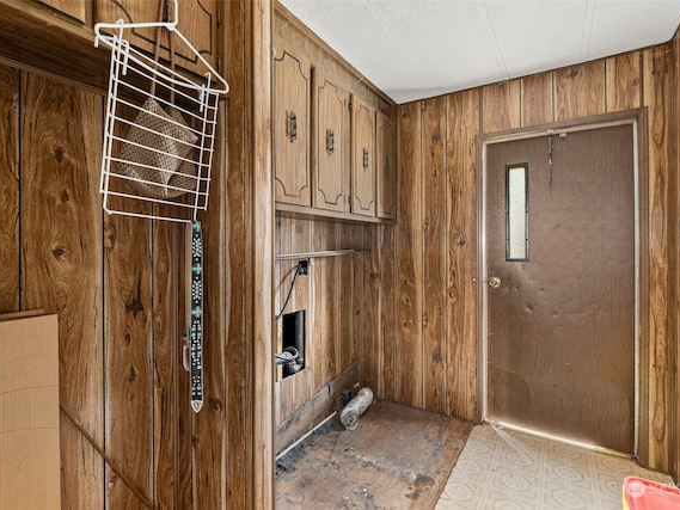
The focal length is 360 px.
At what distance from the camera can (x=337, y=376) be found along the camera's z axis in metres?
2.58

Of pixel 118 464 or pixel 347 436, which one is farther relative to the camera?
pixel 347 436

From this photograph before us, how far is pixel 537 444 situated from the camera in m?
2.27

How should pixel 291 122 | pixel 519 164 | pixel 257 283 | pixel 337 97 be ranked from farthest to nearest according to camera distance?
pixel 519 164 → pixel 337 97 → pixel 291 122 → pixel 257 283

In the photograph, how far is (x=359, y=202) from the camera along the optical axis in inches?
87.7

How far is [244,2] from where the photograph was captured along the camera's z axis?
3.23 ft

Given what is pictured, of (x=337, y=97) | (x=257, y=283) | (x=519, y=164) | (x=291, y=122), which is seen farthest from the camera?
(x=519, y=164)

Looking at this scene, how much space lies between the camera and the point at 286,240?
207 centimetres

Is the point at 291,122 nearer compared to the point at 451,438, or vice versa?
the point at 291,122

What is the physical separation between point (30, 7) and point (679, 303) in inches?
106

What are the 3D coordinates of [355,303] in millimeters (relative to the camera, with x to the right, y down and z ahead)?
(119, 387, 2817)

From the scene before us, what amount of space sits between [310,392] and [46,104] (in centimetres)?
197

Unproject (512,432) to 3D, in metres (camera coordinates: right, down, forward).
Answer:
(1.15, 1.19, 2.41)

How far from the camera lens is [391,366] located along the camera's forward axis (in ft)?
9.42

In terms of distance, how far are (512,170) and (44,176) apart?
8.12 feet

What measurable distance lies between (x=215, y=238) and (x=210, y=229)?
3cm

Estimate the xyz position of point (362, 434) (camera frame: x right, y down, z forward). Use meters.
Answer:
(0.15, 1.18, 2.36)

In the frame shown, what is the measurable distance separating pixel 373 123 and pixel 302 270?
3.65ft

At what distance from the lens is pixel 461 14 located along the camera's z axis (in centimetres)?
169

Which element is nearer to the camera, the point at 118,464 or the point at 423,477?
the point at 118,464

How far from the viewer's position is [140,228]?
106 centimetres

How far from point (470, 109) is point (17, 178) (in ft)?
8.25

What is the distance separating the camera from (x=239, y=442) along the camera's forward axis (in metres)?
0.98
